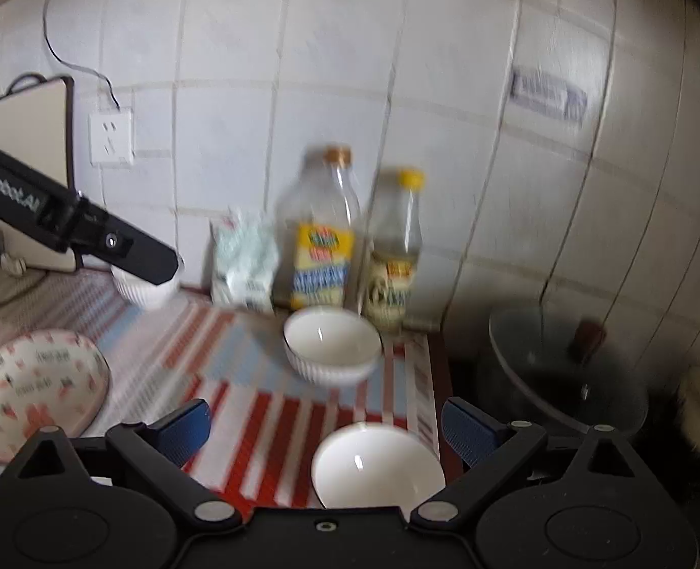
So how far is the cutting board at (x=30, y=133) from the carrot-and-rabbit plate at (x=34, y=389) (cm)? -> ~47.1 cm
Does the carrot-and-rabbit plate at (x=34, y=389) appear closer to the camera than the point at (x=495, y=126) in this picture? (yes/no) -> Yes
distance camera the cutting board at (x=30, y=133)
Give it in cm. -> ~45.3 cm
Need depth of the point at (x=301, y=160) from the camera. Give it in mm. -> ~503 mm
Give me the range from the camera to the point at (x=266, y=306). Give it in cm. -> ~55.6 cm
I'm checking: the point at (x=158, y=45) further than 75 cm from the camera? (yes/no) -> No
